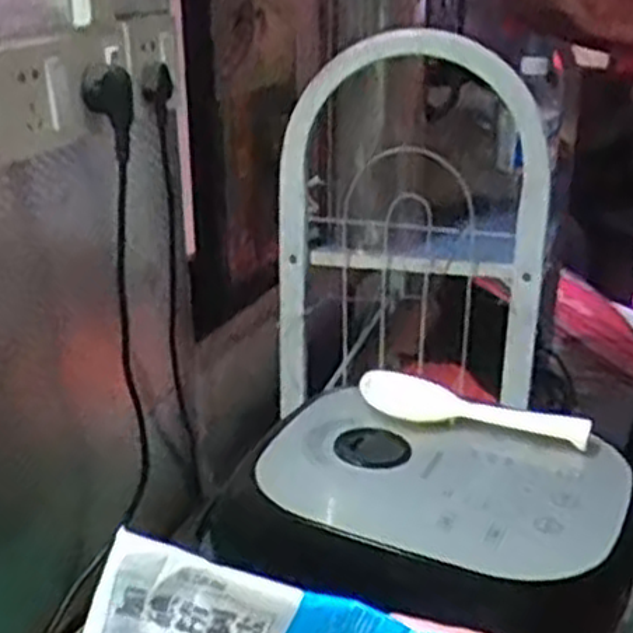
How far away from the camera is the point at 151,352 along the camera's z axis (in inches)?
42.89

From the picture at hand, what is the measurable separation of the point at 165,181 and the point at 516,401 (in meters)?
0.495

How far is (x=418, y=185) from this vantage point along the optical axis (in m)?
1.139

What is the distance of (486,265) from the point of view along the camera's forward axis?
112.2cm

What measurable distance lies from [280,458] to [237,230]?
0.612 metres

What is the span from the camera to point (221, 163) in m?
1.250

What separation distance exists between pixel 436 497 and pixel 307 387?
1.551 feet

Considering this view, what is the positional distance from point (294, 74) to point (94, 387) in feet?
2.036

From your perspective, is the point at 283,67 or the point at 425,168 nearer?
the point at 425,168

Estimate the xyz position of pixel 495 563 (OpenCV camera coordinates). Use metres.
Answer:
(0.125, 0.173, 0.671)

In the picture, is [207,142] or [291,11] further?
[291,11]

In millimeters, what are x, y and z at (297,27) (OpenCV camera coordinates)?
(-28, -407, 1372)

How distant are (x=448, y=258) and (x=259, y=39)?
0.422 m

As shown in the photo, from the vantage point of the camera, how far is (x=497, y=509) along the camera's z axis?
2.431 feet

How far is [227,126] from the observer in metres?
1.221

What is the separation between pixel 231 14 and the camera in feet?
3.944

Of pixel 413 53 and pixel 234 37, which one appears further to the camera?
pixel 234 37

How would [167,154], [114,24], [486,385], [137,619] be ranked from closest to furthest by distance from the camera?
[137,619], [114,24], [167,154], [486,385]

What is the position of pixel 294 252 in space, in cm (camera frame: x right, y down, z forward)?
(-2.7, -7.8, 118.0)

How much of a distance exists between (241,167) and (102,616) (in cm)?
91.1

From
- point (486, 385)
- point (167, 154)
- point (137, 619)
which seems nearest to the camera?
point (137, 619)

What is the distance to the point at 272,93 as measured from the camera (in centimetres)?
135.4

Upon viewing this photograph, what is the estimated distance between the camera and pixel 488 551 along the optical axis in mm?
687
